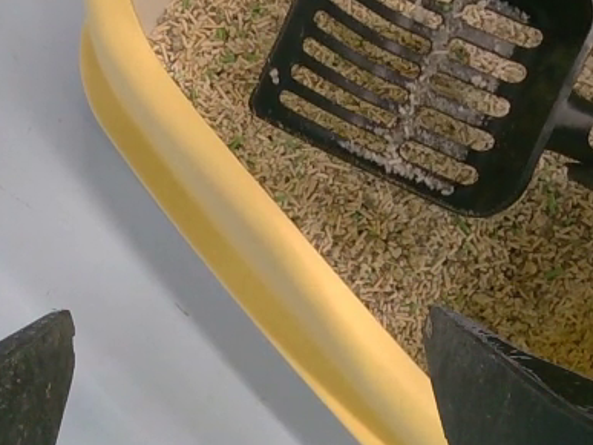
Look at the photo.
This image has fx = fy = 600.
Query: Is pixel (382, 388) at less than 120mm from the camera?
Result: no
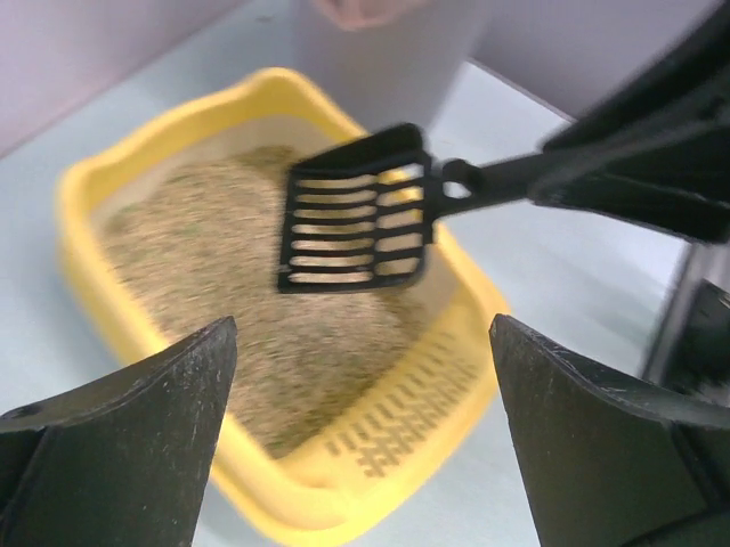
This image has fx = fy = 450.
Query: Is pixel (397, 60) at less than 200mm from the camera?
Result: no
